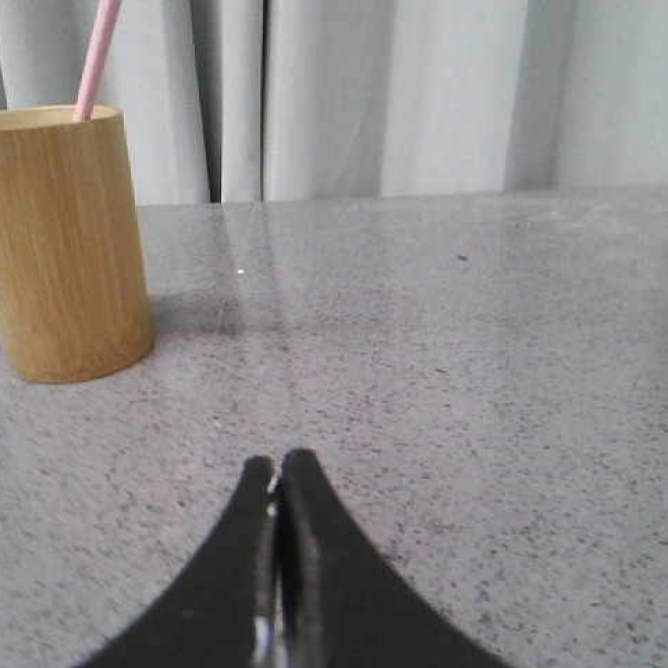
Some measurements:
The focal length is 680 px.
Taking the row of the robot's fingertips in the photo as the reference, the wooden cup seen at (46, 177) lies above it.
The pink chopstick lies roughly 247 millimetres from the fingertips.
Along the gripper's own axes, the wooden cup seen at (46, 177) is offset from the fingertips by 108 millimetres to the left, 22 millimetres up and 212 millimetres forward.
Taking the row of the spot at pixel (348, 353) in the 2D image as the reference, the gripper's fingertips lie below it.
